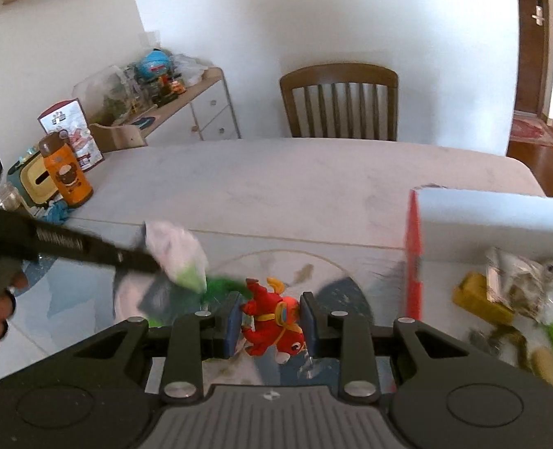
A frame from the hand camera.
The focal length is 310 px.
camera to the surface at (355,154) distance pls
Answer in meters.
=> It's about 0.565 m away.
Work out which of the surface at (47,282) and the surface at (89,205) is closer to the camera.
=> The surface at (47,282) sits closer.
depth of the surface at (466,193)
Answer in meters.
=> The depth is 0.277 m.
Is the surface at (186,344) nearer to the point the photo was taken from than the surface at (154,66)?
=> Yes.
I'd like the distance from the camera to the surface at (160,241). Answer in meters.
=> That's 0.237 m.
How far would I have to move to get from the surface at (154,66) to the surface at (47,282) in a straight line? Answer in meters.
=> Estimated: 1.052 m.
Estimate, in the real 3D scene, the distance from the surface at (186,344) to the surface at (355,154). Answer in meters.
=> Just about 0.545 m.
